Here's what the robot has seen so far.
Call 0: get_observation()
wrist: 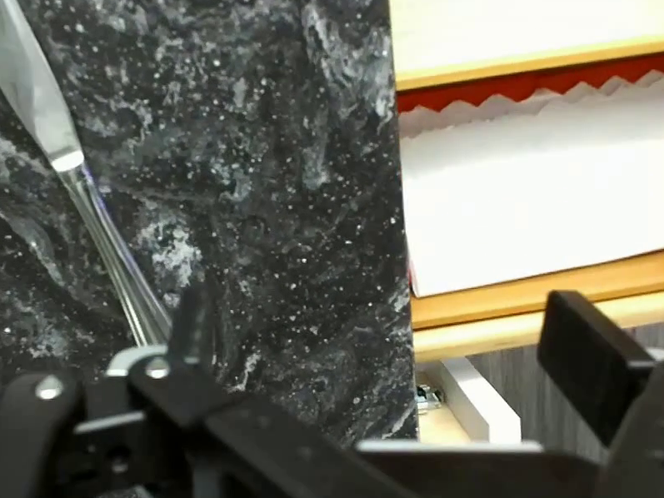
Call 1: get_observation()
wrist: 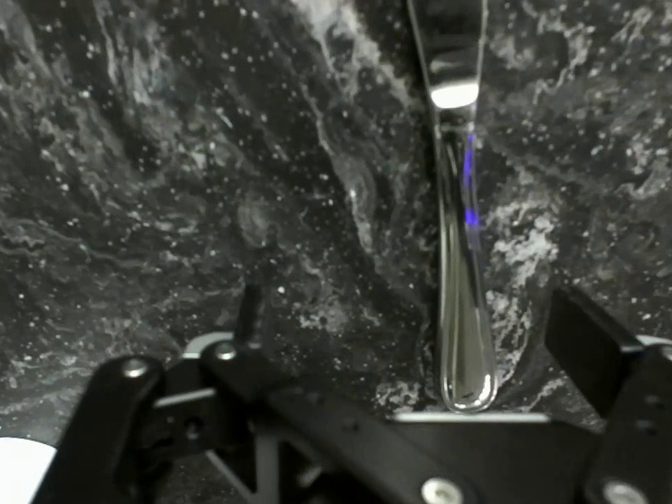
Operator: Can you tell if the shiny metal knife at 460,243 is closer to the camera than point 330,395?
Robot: no
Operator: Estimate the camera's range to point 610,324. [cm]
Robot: 13.6cm
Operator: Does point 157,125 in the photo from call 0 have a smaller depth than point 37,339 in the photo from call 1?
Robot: no
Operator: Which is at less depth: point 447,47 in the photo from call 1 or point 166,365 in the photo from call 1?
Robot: point 447,47 in the photo from call 1
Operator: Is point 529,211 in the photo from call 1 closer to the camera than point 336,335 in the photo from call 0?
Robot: yes
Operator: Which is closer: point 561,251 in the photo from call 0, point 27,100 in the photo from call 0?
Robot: point 27,100 in the photo from call 0
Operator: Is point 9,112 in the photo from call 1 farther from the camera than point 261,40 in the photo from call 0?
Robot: no
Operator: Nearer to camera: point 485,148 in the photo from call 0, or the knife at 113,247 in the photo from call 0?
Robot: the knife at 113,247 in the photo from call 0
